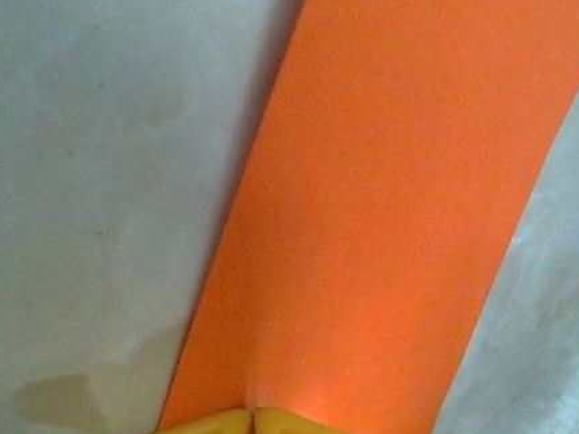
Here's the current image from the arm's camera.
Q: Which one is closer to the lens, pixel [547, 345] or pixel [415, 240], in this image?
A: pixel [415, 240]
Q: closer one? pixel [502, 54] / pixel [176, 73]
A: Pretty sure it's pixel [176, 73].
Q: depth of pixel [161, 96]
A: It's about 0.060 m away.
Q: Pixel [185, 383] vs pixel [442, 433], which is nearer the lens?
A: The nearer one is pixel [185, 383].
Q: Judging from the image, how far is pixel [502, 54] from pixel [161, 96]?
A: Around 0.074 m.
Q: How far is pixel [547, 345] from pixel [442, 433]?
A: They're about 0.068 m apart.
